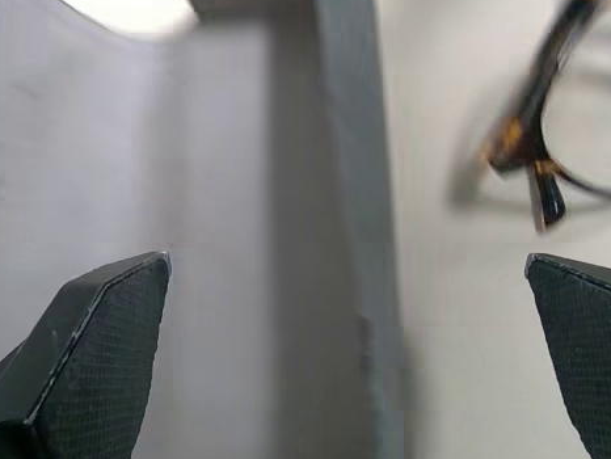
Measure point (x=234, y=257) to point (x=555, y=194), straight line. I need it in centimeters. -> 9.4 centimeters
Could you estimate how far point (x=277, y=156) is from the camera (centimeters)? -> 16.3 centimeters
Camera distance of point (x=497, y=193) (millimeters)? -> 150 millimeters
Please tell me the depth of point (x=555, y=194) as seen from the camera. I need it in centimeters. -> 14.4 centimeters
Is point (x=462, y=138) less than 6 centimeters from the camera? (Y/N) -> N
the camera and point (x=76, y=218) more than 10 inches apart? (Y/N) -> N
